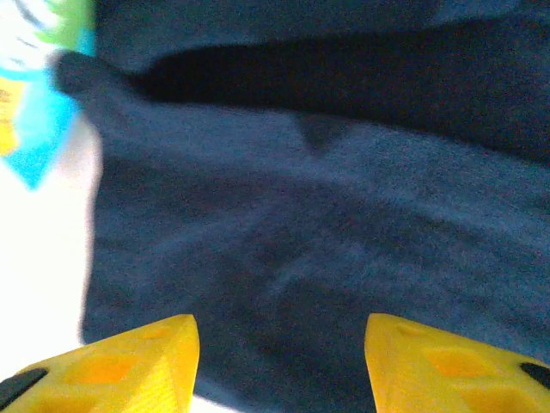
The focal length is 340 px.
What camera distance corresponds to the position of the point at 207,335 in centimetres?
14.1

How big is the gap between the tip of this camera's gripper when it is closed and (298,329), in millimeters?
35

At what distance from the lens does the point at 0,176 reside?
146 millimetres

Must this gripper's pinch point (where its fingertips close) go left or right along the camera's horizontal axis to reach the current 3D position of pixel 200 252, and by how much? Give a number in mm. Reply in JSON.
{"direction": "left", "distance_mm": 30}

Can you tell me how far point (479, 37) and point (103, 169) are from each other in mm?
127

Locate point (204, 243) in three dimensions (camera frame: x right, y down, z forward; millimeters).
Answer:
(-26, 14, 125)

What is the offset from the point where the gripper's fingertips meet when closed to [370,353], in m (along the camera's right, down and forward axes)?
(0.024, 0.004, -0.005)

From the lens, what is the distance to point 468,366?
0.228 ft

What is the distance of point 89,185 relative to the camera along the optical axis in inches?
5.24

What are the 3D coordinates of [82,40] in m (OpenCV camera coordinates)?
(-0.061, -0.053, 0.107)

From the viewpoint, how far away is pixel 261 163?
0.108 m

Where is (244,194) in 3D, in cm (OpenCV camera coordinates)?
(-1.0, -0.4, 11.4)

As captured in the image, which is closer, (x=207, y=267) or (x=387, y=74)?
(x=387, y=74)

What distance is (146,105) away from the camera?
109 mm

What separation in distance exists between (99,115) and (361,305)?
110 millimetres

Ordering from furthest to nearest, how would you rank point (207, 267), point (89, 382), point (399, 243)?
point (207, 267) > point (399, 243) > point (89, 382)

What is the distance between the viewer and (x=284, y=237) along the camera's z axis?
0.115m

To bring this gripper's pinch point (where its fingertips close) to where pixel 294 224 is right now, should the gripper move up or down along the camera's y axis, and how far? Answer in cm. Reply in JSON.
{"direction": "up", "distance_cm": 2.9}

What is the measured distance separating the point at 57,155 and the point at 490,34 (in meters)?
0.148

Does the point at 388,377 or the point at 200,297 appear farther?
the point at 200,297

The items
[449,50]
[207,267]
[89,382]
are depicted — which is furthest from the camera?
[207,267]

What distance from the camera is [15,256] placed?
0.533 ft

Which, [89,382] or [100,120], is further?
[100,120]

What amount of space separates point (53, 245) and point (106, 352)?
0.342 ft

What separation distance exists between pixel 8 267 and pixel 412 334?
0.188 metres

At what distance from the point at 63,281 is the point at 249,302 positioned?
95 mm

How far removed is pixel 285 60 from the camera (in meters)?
0.095
